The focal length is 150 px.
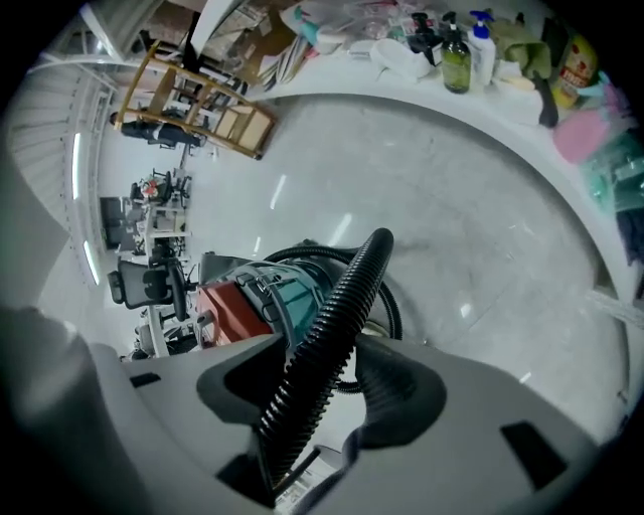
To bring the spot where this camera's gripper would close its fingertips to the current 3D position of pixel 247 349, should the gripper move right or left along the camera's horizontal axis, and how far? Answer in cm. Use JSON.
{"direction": "left", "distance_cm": 3.5}

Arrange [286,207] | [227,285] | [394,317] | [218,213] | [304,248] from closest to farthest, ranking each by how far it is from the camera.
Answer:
[227,285] < [394,317] < [304,248] < [286,207] < [218,213]

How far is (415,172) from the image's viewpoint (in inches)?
15.39

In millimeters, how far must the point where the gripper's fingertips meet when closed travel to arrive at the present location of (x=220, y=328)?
274

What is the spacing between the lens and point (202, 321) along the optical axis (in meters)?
0.264

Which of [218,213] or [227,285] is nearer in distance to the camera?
[227,285]

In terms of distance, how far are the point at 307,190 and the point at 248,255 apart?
0.603 metres

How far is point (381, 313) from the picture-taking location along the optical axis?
507 mm

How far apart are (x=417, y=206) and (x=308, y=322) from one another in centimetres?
45.4

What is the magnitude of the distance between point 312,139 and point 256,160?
1.527ft

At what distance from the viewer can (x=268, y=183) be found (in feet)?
2.558

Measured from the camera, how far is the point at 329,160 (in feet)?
1.812

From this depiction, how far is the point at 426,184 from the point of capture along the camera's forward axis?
37.9 centimetres

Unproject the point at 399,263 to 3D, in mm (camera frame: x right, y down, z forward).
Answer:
(252, 5, 457)

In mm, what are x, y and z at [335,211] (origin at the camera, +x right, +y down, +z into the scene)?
(56, -191, 566)

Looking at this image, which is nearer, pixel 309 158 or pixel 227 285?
pixel 227 285

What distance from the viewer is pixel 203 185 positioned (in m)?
1.538

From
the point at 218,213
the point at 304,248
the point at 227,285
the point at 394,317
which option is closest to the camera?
the point at 227,285

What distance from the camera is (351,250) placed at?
0.545 m

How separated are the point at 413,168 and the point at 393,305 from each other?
1.386 feet

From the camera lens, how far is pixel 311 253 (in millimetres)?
528

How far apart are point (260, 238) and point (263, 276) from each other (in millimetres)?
588

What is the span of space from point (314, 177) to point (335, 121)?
267 mm

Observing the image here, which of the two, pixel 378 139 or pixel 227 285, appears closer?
pixel 227 285

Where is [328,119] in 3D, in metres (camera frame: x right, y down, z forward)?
(0.033, -0.623, 0.524)

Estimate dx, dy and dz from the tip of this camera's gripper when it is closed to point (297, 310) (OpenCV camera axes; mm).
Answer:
(-48, 61, 239)

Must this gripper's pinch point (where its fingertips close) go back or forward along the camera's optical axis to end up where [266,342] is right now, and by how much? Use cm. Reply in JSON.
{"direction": "back", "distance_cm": 1.9}
